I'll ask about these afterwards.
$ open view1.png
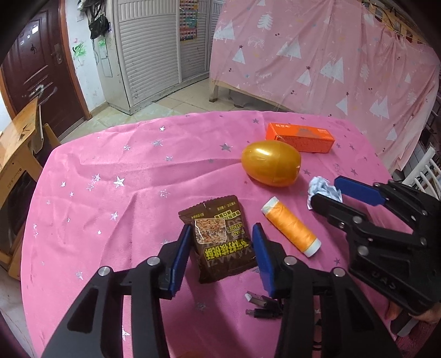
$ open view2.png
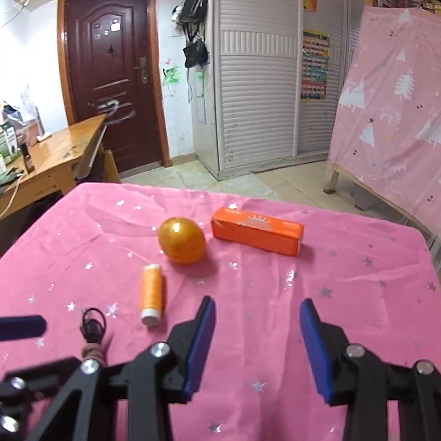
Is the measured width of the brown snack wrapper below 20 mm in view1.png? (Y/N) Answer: N.
